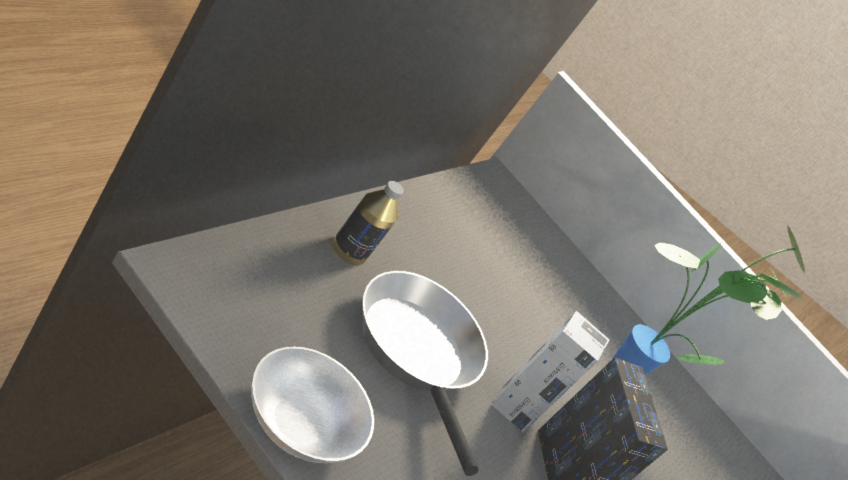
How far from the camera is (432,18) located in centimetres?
174.9

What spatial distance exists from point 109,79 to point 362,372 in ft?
6.442

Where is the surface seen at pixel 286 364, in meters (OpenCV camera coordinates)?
(-0.200, 0.181, 1.547)

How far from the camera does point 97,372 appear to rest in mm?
1982

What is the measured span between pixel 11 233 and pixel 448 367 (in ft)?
4.626

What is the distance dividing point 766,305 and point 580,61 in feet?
10.555

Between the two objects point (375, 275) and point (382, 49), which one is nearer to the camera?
point (382, 49)

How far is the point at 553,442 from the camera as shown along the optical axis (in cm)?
174.8

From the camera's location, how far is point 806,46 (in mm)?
4520

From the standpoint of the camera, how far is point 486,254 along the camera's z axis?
6.811ft

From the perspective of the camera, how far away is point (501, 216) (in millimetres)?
2201

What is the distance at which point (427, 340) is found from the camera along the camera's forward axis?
5.895 feet

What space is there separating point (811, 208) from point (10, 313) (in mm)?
3570

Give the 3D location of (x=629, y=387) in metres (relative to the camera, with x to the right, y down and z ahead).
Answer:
(0.318, 0.228, 1.646)

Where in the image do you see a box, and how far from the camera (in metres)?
[604,428], 1.645 metres

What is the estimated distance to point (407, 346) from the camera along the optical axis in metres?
1.759

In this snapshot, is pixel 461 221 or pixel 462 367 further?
pixel 461 221

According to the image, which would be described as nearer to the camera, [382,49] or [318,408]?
[318,408]
